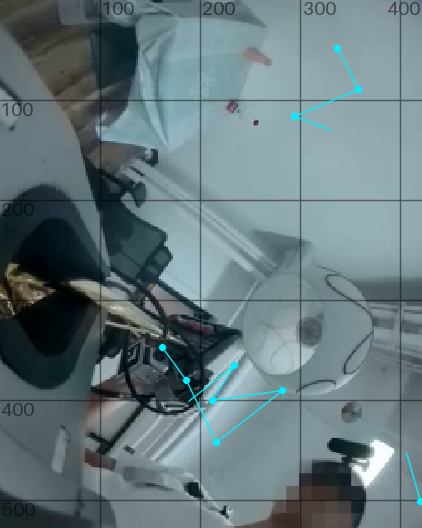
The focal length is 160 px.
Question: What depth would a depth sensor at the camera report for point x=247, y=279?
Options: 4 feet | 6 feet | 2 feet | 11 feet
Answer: 6 feet

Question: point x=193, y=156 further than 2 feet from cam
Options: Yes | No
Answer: Yes

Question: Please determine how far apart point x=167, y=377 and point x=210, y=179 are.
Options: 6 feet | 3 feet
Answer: 6 feet

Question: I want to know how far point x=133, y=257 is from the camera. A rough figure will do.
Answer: 4 feet

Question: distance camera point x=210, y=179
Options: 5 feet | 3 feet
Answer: 5 feet

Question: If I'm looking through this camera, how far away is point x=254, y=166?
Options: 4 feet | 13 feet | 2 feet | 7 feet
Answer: 4 feet

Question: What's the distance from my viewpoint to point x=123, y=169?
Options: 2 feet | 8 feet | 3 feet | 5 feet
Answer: 5 feet

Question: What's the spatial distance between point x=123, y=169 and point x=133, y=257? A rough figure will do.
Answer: 4 feet

